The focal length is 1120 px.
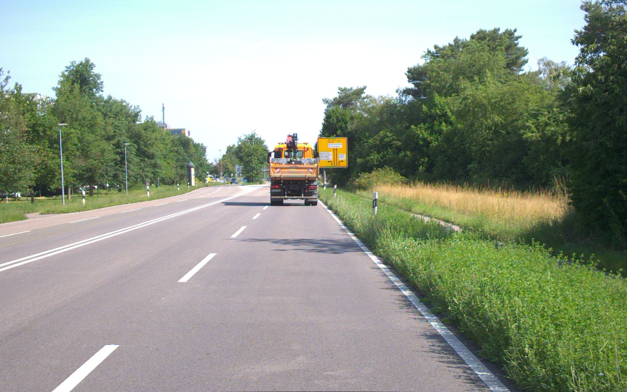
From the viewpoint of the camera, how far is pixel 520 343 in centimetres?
849

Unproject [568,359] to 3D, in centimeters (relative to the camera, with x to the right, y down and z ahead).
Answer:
(162, 105, 706)

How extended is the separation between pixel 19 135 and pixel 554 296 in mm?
66216

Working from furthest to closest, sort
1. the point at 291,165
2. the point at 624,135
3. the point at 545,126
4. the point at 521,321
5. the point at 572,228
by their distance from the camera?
the point at 545,126 > the point at 291,165 > the point at 572,228 > the point at 624,135 > the point at 521,321

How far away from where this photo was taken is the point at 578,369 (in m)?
6.76

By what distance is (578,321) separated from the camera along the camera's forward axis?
799 cm

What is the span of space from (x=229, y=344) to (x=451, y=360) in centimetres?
209

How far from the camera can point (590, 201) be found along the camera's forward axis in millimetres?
22361

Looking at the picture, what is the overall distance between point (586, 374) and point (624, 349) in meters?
0.27

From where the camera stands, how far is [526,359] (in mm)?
7973

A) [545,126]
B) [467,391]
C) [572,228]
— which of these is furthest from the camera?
[545,126]

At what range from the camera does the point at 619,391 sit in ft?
20.2

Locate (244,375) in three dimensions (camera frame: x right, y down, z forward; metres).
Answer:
(-0.52, 1.41, 8.64)

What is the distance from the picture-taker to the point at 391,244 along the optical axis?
2154 cm

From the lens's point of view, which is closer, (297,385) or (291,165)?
(297,385)

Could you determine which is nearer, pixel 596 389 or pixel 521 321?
pixel 596 389

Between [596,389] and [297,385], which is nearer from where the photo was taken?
[596,389]

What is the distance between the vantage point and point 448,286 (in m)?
12.4

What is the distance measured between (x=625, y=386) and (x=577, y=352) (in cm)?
95

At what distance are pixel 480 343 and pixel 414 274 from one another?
625cm

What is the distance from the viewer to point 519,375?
7869 mm

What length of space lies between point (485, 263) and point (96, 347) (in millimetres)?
5003

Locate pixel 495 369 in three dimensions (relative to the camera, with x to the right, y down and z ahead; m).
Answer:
(1.46, 1.40, 8.87)
